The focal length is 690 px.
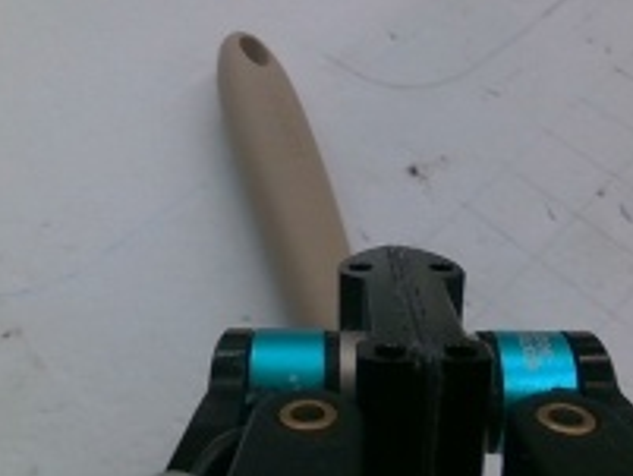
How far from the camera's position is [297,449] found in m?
0.064

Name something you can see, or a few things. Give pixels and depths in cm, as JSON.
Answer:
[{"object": "handle", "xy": [281, 146], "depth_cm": 18.4}]

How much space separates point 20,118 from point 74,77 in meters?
0.022

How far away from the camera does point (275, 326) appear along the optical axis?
0.167 metres

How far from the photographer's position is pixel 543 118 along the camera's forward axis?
0.208 m

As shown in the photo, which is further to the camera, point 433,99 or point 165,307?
point 433,99

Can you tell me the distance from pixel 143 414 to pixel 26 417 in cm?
2.6

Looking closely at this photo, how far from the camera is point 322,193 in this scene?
177 millimetres

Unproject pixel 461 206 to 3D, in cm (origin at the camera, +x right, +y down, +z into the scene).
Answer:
(4.0, -0.9, 18.9)

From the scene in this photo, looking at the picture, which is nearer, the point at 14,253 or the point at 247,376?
the point at 247,376

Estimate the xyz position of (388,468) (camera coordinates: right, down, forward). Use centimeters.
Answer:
(0.8, 2.6, 7.6)

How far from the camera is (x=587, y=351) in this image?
0.259ft

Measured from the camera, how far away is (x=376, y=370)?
7.5 centimetres

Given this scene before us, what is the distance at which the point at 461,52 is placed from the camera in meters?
0.225

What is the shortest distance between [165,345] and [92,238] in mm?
39

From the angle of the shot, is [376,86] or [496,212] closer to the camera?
[496,212]

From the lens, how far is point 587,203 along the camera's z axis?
0.619ft

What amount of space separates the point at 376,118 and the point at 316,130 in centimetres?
1.9
